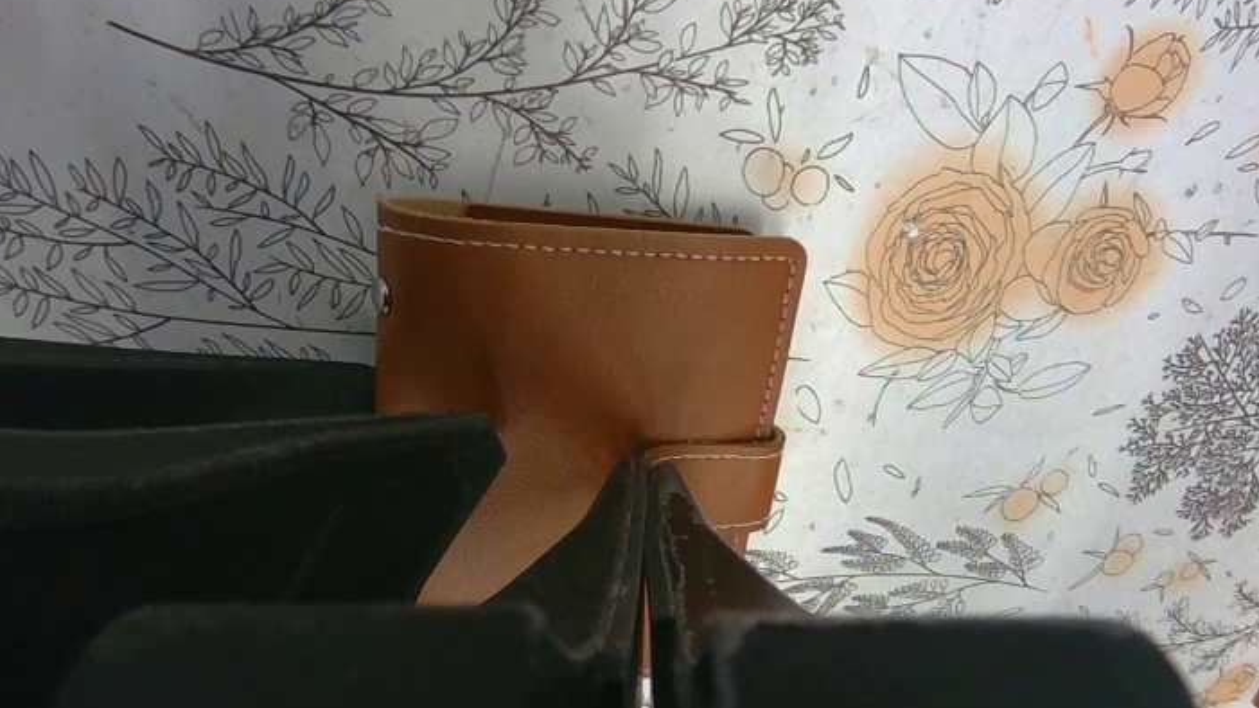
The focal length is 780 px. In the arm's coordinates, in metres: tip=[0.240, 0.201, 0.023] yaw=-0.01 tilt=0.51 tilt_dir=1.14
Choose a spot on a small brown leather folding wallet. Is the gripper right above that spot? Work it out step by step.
Small brown leather folding wallet: pixel (589, 326)
Going straight down, the gripper lands at: (626, 427)
Offset right in the picture ~ -0.009 m
Offset up in the picture ~ 0.030 m
Picture right, in the arm's axes = (cos(yaw), sin(yaw)) = (cos(-0.01), sin(-0.01)) = (1.000, -0.010)
Picture up, in the arm's axes = (-sin(yaw), cos(yaw)) = (0.010, 1.000)
Move = offset right * picture right + offset up * picture up = -0.009 * (1.000, -0.010) + 0.030 * (0.010, 1.000) = (-0.009, 0.030) m
Goal = tip + move = (0.240, 0.201) + (-0.009, 0.030) = (0.231, 0.231) m
Distance to move = sqrt((-0.009)**2 + 0.030**2) = 0.031 m
Lined up (within 0.02 m)? 0.031 >= 0.02, so no
